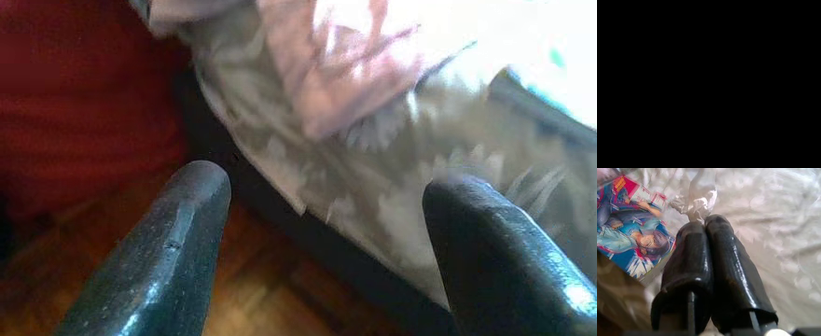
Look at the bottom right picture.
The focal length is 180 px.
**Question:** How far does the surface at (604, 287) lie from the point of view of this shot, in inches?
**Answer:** The depth is 10.0 in.

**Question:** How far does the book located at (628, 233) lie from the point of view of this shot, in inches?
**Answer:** The depth is 10.4 in.

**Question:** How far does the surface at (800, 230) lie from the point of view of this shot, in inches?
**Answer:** The depth is 12.5 in.

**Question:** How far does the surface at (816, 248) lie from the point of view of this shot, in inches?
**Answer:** The depth is 11.6 in.

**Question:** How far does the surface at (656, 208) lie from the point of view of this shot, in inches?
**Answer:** The depth is 11.9 in.

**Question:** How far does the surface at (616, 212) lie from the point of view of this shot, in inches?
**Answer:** The depth is 11.4 in.

